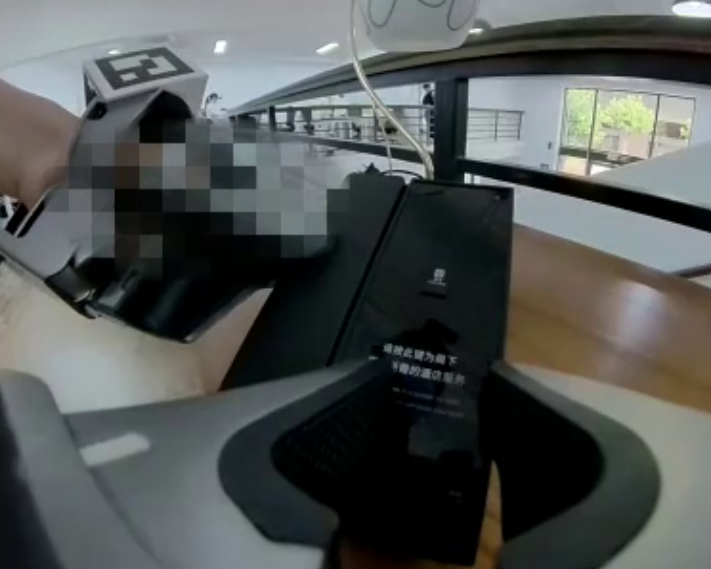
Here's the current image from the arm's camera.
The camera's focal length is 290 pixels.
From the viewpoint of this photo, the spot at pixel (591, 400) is 61 millimeters away.
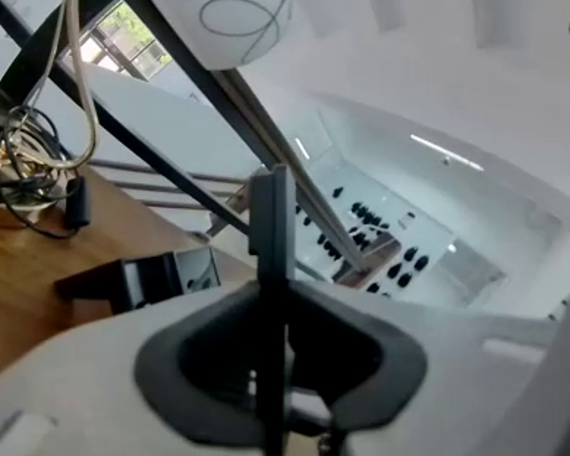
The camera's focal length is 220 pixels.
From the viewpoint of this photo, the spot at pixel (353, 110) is 2586 millimeters away.
